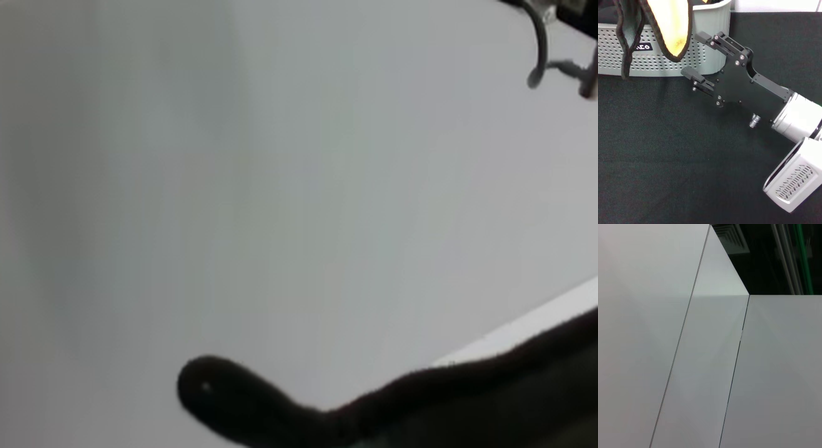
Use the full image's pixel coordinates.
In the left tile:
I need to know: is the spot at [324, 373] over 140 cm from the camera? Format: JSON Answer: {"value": false}
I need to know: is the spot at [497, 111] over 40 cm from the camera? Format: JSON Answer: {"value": true}
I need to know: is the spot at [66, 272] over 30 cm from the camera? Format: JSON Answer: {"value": true}
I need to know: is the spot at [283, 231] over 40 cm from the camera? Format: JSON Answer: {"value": true}
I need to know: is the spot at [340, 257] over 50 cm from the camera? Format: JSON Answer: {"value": true}
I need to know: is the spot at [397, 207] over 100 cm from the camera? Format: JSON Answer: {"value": false}
